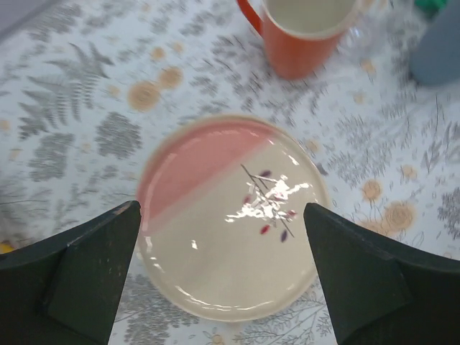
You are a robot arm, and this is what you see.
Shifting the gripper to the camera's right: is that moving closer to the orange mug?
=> yes
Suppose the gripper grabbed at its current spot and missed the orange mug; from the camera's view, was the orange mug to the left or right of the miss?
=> right
